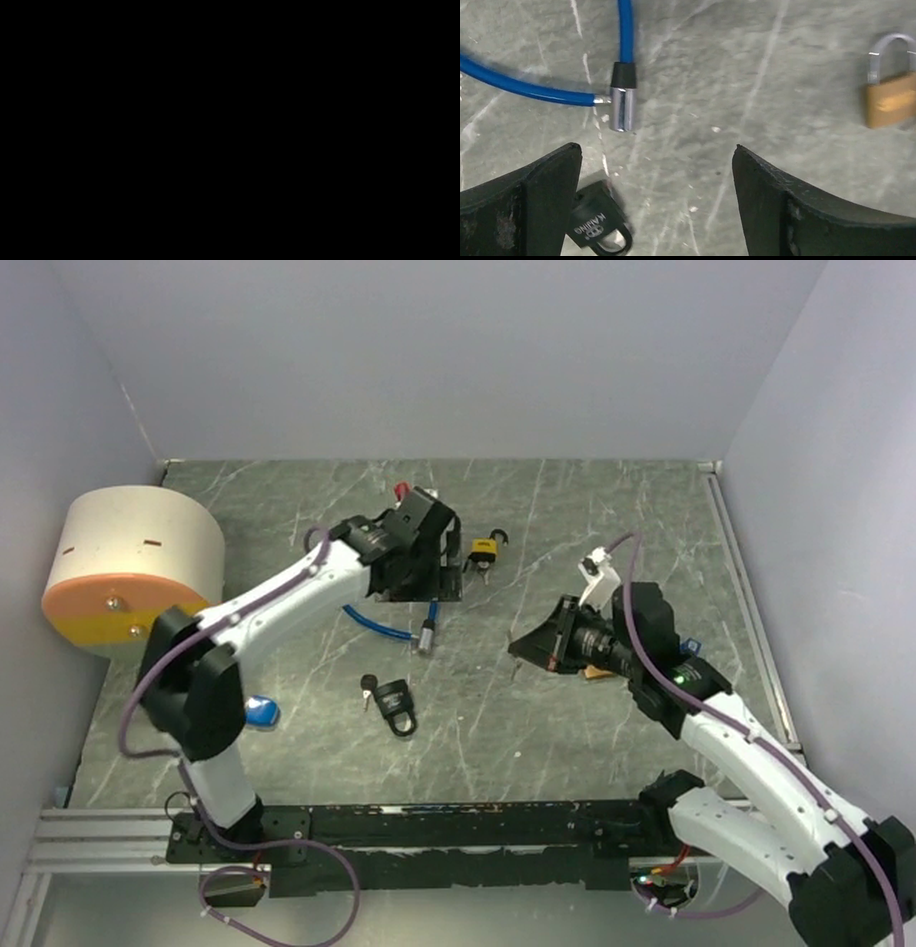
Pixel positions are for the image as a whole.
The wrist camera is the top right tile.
I'm aiming for the brass padlock seen at [890, 94]: left or right from here?
Right

How deep is the brass padlock seen at [890, 94] relative to the fingertips, in the gripper's pointing direction?
14.1 centimeters

